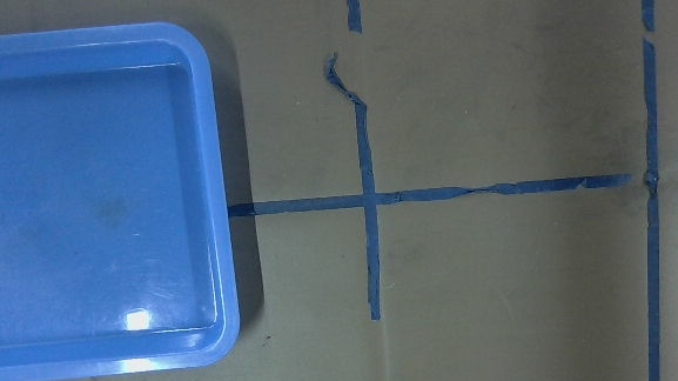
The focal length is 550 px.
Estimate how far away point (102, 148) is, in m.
0.434
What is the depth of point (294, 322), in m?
0.459
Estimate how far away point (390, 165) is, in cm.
44.7
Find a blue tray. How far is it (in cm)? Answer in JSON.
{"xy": [119, 275], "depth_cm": 44.7}
